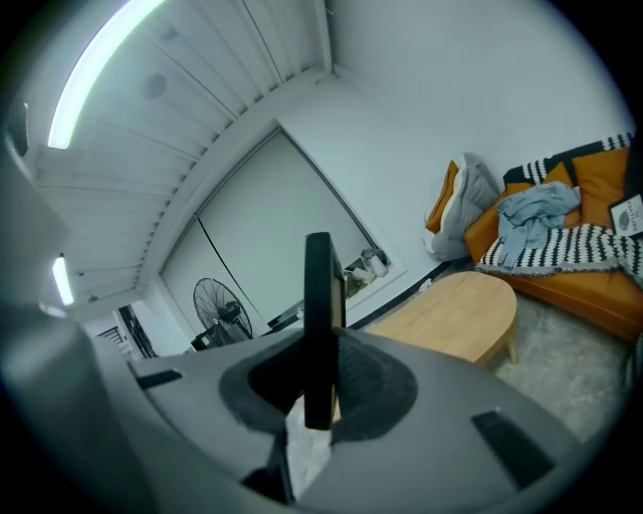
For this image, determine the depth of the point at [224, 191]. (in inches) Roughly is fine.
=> Close to 69 in.
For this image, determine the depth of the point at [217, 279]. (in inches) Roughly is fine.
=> Close to 76 in.
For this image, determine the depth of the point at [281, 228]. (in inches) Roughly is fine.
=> Close to 68 in.
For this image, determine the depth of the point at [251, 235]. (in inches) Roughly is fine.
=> Close to 70 in.
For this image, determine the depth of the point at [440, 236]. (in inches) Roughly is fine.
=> Close to 34 in.
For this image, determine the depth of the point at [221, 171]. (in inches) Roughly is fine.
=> Close to 63 in.
